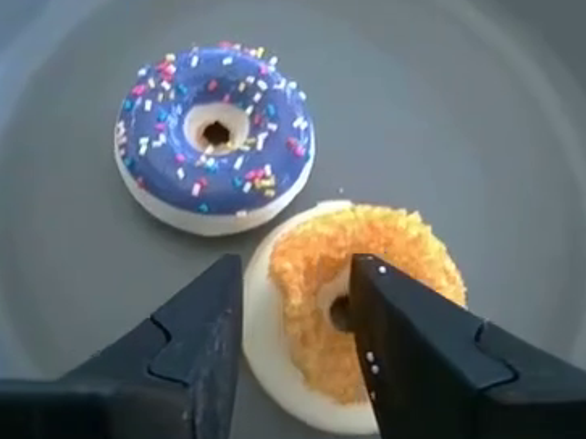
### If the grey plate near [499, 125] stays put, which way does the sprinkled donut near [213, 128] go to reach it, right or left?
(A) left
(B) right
(B) right

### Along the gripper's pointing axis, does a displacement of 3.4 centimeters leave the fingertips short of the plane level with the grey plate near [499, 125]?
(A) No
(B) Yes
(B) Yes

